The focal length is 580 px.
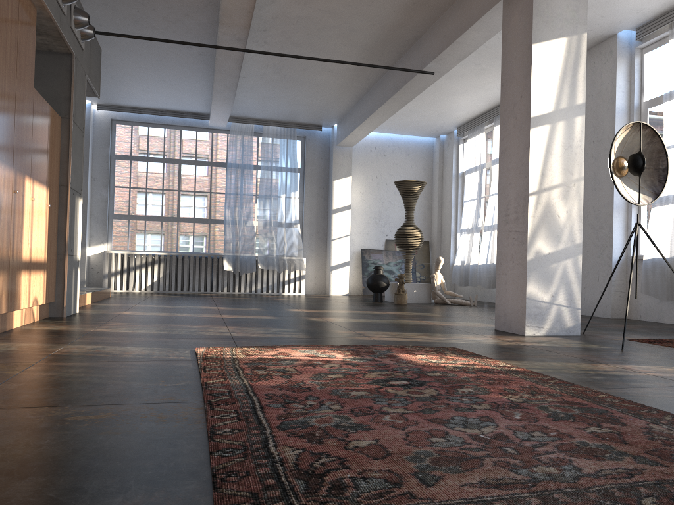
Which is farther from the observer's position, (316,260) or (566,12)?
(316,260)

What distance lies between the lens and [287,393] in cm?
248

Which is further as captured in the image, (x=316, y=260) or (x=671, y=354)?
(x=316, y=260)

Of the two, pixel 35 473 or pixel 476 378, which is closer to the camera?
pixel 35 473

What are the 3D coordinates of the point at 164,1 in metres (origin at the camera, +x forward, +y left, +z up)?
(7.51, 2.55, 3.40)

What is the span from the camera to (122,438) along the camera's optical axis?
1.81 m

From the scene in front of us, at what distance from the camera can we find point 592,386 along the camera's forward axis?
2.90 metres

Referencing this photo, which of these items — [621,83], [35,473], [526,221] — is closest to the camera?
[35,473]

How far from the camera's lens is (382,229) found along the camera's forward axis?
47.0 ft

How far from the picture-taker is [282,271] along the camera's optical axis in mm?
12593

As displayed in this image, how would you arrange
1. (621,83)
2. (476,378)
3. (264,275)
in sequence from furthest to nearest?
(264,275), (621,83), (476,378)

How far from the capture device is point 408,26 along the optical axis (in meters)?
8.07

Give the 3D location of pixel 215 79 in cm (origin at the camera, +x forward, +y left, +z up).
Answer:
(903, 227, 289)

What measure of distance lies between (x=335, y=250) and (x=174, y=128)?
452cm

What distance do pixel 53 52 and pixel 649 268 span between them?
24.1 feet

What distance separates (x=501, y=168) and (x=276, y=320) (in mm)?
2831

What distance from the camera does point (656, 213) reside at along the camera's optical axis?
7.48 m

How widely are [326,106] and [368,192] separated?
2777mm

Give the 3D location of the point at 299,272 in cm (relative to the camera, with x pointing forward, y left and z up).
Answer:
(1344, 143, -17)

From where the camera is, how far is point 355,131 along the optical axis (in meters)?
12.1

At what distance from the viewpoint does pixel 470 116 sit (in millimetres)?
12538

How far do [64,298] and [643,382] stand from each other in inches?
212

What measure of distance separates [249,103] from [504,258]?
7.97 m
